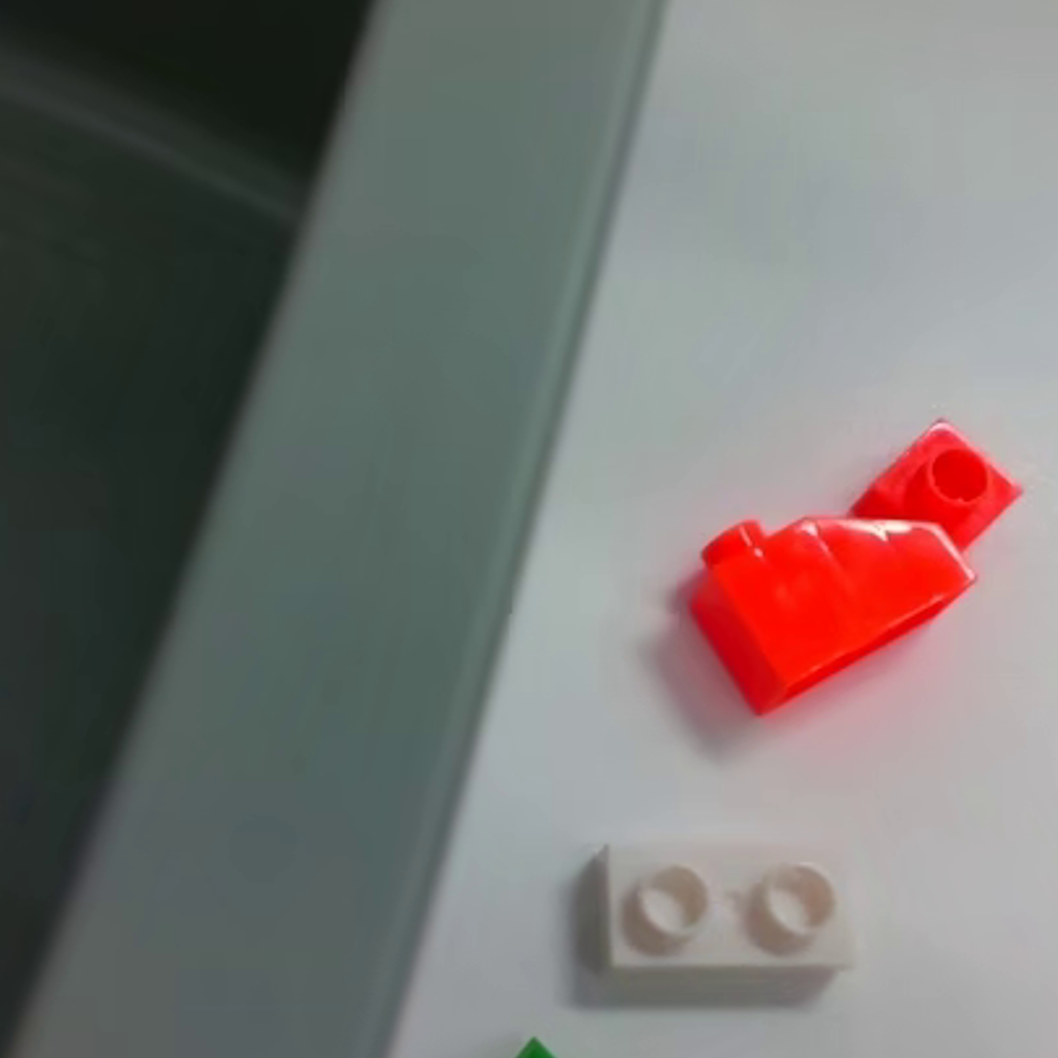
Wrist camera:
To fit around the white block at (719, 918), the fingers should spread 17 mm.
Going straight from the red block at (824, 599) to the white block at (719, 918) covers 45 mm.
